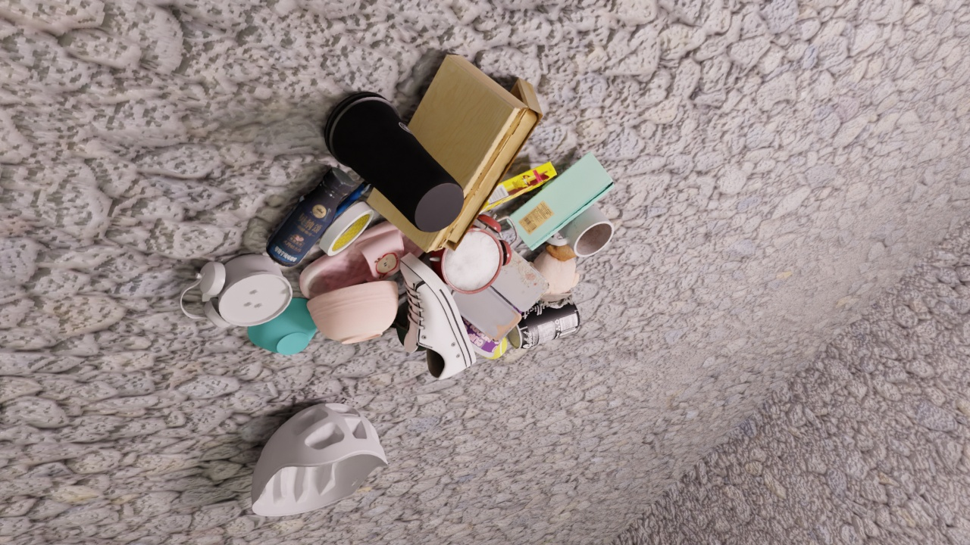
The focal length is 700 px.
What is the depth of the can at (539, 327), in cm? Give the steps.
Edge pixels: (507, 336), (579, 312)
Real size across the line of sight ≈ 15.9 cm
Apparent size = √((579 - 507)² + (336 - 312)²) = 76 px
Distance from the camera = focal length × real size / apparent size = 700 × 15.9 / 76 = 146.4 cm
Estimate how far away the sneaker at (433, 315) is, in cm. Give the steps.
Edge pixels: (404, 255), (451, 376)
Real size across the line of sight ≈ 21.2 cm
Apparent size = √((451 - 404)² + (376 - 255)²) = 130 px
Distance from the camera = focal length × real size / apparent size = 700 × 21.2 / 130 = 114.2 cm
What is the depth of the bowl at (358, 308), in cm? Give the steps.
Edge pixels: (310, 314), (398, 293)
Real size across the line of sight ≈ 14.6 cm
Apparent size = √((398 - 310)² + (314 - 293)²) = 90 px
Distance from the camera = focal length × real size / apparent size = 700 × 14.6 / 90 = 113.6 cm
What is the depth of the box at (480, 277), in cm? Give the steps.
Edge pixels: (434, 251), (506, 336)
Real size across the line of sight ≈ 19.2 cm
Apparent size = √((506 - 434)² + (336 - 251)²) = 111 px
Distance from the camera = focal length × real size / apparent size = 700 × 19.2 / 111 = 121.1 cm
